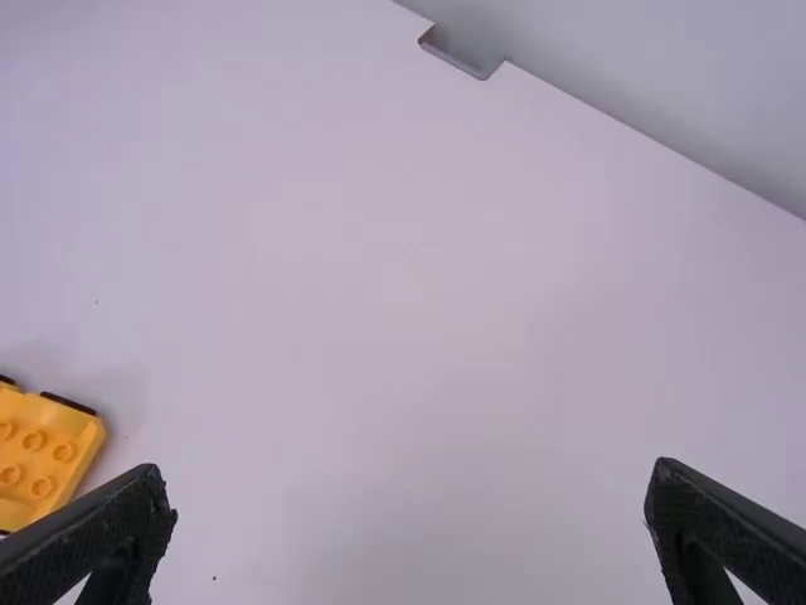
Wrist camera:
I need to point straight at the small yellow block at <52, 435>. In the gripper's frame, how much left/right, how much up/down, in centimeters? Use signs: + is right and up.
[-16.8, -8.2]

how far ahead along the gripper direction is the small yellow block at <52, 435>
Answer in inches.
4.4

